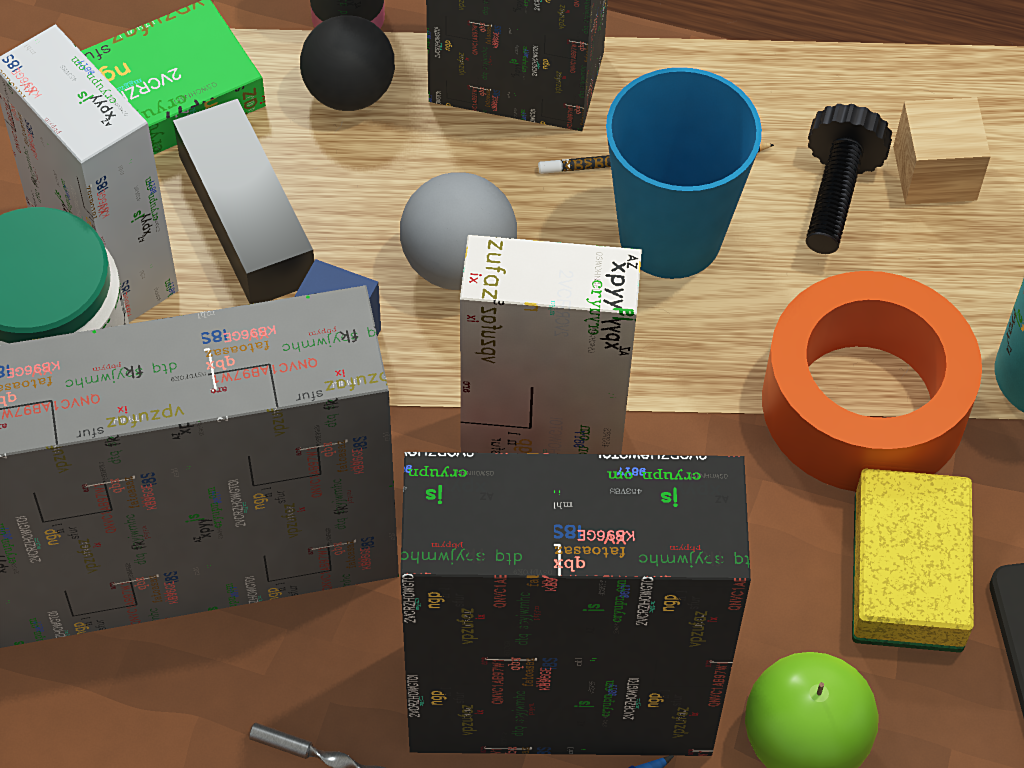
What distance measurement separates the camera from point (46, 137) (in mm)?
1249

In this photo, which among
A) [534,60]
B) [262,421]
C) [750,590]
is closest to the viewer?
[262,421]

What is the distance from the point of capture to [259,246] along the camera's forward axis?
4.415ft

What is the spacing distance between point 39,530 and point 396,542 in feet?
0.622

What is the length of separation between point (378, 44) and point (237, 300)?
0.175m

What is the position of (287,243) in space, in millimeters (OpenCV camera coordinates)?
(-127, -79, 1347)

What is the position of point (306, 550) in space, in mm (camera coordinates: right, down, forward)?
(-106, 86, 1230)

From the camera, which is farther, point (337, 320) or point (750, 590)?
point (750, 590)

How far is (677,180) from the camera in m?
1.396

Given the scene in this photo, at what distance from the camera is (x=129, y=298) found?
1340 mm

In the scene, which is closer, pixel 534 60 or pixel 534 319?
pixel 534 319

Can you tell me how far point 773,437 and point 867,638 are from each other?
131mm

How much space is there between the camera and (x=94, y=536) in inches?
46.16

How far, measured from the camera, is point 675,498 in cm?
107.7

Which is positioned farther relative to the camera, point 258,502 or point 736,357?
point 736,357

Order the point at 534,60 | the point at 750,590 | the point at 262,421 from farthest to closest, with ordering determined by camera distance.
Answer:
the point at 534,60, the point at 750,590, the point at 262,421

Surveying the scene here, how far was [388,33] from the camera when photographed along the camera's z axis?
1.473 m

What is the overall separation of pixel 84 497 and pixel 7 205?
32.0 centimetres

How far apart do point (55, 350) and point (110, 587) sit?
0.154 meters

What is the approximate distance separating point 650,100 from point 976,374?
0.237 meters

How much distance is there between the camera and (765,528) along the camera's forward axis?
129.6 centimetres

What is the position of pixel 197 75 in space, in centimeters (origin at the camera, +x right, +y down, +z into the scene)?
(-18.7, -18.3, 141.7)

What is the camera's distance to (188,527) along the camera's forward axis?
3.885ft
